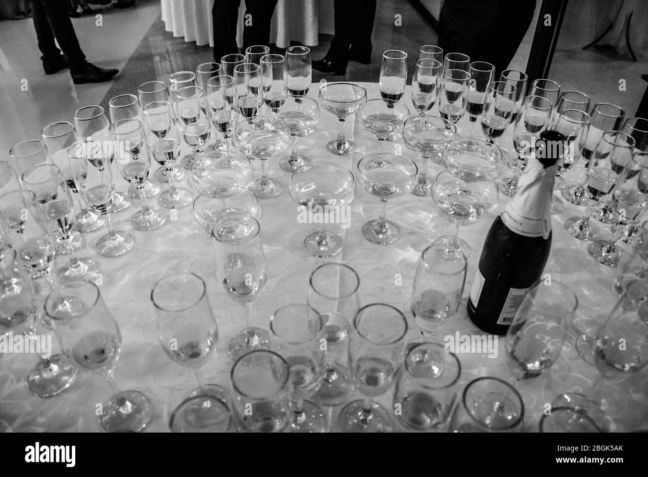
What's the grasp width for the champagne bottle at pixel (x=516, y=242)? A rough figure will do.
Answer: 86 millimeters
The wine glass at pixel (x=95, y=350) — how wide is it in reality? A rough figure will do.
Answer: 62 millimeters
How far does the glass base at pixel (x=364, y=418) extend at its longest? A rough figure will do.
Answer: 63 millimeters
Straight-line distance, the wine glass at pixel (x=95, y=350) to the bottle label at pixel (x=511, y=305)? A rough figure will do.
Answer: 540 millimeters
